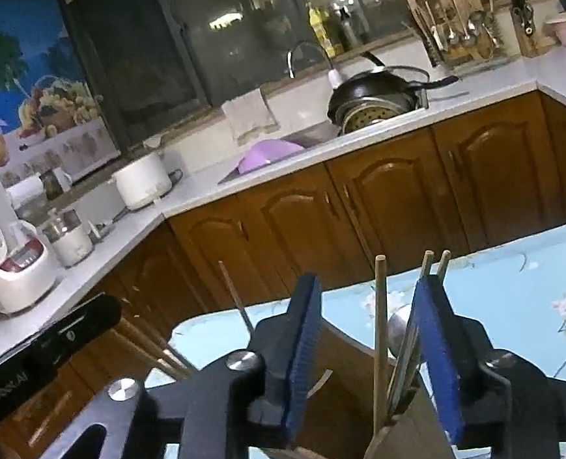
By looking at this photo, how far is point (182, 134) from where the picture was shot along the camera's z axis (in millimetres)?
2039

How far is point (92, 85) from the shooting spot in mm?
2187

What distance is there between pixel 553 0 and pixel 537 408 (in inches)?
69.64

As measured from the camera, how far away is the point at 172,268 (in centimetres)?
155.9

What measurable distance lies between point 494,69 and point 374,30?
617 millimetres

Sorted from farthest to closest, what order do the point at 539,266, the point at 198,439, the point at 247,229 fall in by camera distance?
the point at 247,229, the point at 539,266, the point at 198,439

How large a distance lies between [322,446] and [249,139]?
1.743 m

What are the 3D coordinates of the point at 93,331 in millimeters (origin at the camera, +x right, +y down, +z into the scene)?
(-102, 55, 191)

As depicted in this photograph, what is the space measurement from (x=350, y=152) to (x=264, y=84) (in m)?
0.888

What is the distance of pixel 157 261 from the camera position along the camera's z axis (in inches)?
59.06

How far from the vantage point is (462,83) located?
48.71 inches

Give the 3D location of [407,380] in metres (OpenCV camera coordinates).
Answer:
(0.066, 0.086, 0.206)

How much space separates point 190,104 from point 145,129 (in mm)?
364

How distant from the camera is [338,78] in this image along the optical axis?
151.4 cm

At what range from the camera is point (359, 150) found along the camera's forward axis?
1211 mm

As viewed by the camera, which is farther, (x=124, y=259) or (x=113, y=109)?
(x=113, y=109)

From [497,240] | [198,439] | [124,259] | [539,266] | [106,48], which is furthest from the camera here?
[106,48]

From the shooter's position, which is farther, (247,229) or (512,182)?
(247,229)

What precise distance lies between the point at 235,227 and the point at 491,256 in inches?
43.80

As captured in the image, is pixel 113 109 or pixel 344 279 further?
pixel 113 109

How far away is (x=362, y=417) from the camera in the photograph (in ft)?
0.922

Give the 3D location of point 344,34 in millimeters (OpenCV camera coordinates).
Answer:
(247, -844, 1585)

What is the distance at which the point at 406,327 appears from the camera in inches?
8.69
